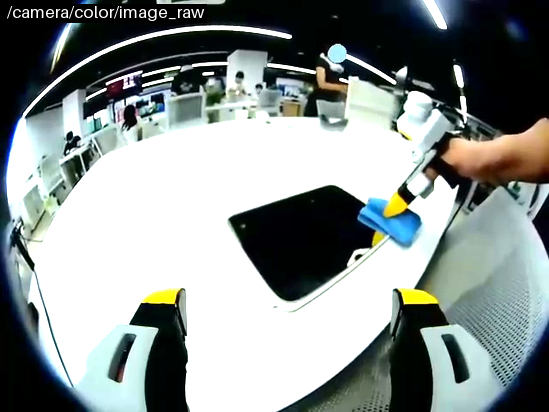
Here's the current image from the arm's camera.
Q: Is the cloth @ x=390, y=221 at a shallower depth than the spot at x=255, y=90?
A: yes
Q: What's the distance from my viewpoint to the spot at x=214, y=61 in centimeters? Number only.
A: 290.0
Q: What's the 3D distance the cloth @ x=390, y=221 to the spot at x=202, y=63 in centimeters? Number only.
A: 462.1
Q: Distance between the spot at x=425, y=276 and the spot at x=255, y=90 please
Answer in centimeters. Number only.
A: 466.5
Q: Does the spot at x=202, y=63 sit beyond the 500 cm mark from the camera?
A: no
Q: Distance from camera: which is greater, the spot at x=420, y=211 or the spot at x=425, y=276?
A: spot at x=420, y=211
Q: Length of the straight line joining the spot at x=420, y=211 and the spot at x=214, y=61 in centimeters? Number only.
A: 466.7
